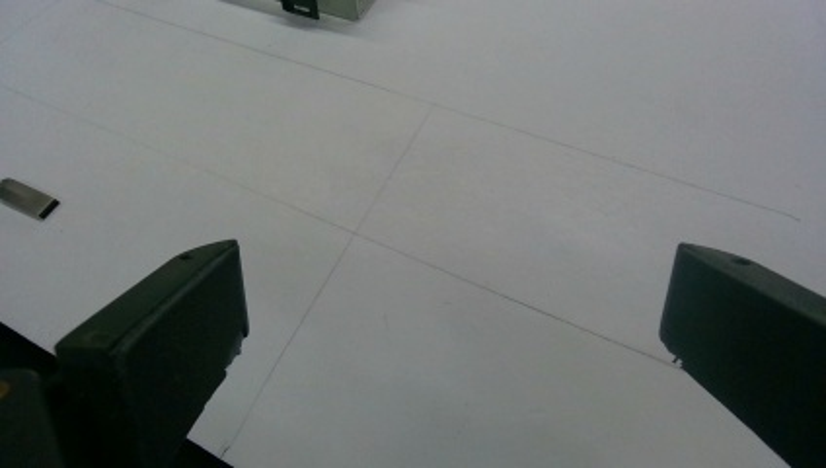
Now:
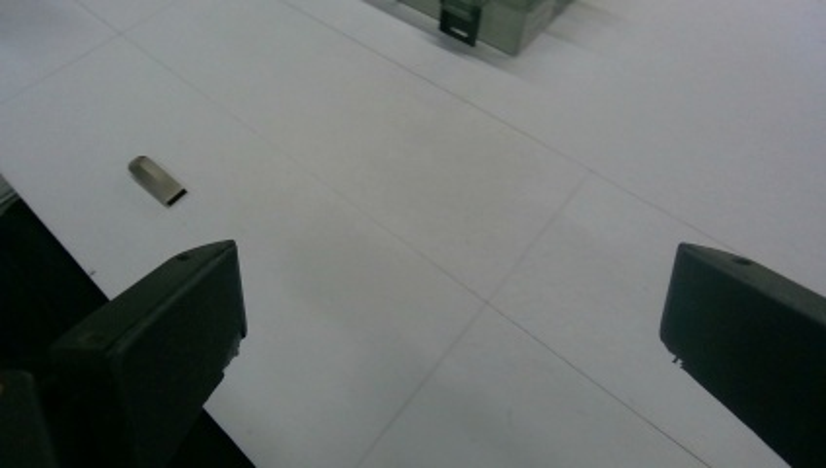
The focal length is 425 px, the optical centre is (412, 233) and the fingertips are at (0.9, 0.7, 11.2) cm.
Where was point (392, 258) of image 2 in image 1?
[266, 216]
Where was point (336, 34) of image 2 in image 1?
[187, 32]
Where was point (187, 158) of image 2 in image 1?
[54, 172]
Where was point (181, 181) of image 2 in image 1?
[51, 193]
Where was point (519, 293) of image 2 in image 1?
[382, 219]
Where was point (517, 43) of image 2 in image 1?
[354, 8]
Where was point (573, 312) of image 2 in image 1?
[431, 224]
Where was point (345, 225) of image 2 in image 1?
[220, 198]
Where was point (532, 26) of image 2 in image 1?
out of view
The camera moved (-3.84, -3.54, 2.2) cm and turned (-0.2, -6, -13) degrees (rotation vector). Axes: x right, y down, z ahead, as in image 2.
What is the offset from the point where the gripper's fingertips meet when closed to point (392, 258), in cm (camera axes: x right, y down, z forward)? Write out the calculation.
In image 1: (266, 216)
Lens distortion: small
With the camera's turn undone = (266, 216) rotated by (0.2, 6, 13) degrees = (321, 188)
Parallax in x = 321 - 392 = -71 px
Pixels from centre = 321 - 412 = -91 px
Depth = (focal length × move right - pixels from centre × move ahead) / parallax = (425 × (-3.84) - (-91) × 2.2) / (-71) = (-1632 - (-200.2)) / (-71) = -1431.8 / (-71) = 20.2 cm
Right of the camera = (x - centre x) × depth / focal length = (392 - 412) × 20.2 / 425 = -1.0 cm
Down from the camera = (y - centre y) × depth / focal length = (258 - 233) × 20.2 / 425 = 1.2 cm
Offset = (right, down, depth) - fingertips = (-1.0, 1.2, 20.2) - (0.9, 0.7, 11.2) = (-1.9, 0.5, 9.0) cm
Between the fingers? no
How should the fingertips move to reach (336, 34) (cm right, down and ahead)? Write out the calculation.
In image 1: (187, 32)
Lens distortion: small
With the camera's turn undone = (187, 32) rotated by (0.2, 6, 13) degrees = (288, 0)
Parallax in x = 288 - 336 = -48 px
Pixels from centre = 288 - 412 = -124 px
Depth = (focal length × move right - pixels from centre × move ahead) / parallax = (425 × (-3.84) - (-124) × 2.2) / (-48) = (-1632 - (-272.8)) / (-48) = -1359.2 / (-48) = 28.3 cm
Right of the camera ≈ -5.1 cm
Down from the camera ≈ -13.4 cm
Offset = (right, down, depth) - fingertips = (-5.1, -13.4, 28.3) - (0.9, 0.7, 11.2) = (-6.0, -14.1, 17.1) cm
Between the fingers? no
